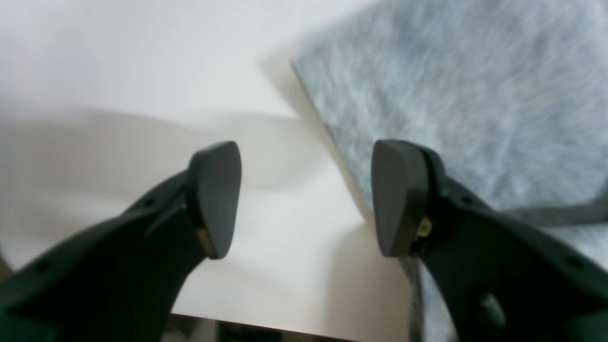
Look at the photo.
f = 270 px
From this vantage point, how far off is the spot at (85,14)? Tell me briefly.
Answer:
Maybe 16.1 cm.
From this vantage point, how far off is the spot at (224,193)? Tell me briefly.
Answer:
Maybe 10.0 cm.
From this vantage point, how far off is the spot at (25,239)? Tell me briefly.
Answer:
Maybe 20.7 cm.
